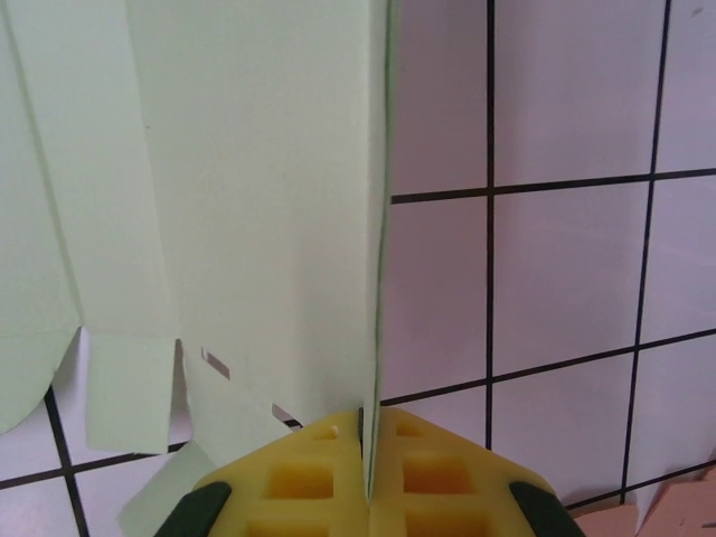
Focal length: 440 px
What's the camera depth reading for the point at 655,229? About 24.6 centimeters.
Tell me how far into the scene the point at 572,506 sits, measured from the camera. About 27.4 centimeters.
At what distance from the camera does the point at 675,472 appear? About 29.5 centimeters.
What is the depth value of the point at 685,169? About 24.3 centimeters.
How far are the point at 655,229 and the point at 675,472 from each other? About 17.3 centimeters.
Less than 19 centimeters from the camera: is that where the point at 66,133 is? Yes.
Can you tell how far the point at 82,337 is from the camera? About 17.0 centimeters.
